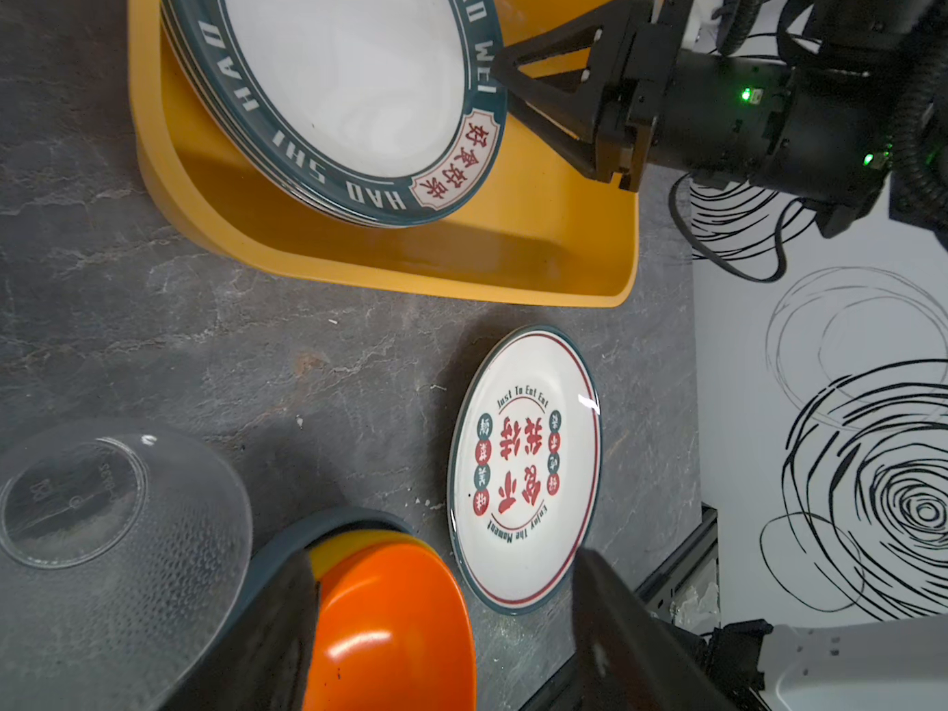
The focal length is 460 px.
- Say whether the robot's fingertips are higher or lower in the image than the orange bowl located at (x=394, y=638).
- higher
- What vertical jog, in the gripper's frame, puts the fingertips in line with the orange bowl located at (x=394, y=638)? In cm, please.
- 15.0 cm down
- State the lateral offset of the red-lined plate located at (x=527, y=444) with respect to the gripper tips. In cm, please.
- 7.1 cm to the right
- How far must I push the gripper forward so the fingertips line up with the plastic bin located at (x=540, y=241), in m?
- ~0.320 m
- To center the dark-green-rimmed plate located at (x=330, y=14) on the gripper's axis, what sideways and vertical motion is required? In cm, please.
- 5.4 cm to the left / 10.8 cm up
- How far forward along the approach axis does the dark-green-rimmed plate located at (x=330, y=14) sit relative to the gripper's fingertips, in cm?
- ~20.6 cm
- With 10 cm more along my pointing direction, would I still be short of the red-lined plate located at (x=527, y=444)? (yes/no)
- yes
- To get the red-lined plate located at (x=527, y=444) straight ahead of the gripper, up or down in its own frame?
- down
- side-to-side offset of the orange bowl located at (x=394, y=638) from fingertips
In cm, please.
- 2.4 cm to the left
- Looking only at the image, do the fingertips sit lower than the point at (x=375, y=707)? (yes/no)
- no
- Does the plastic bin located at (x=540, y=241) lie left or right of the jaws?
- right
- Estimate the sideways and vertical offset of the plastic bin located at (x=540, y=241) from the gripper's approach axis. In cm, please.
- 8.8 cm to the right / 4.4 cm down
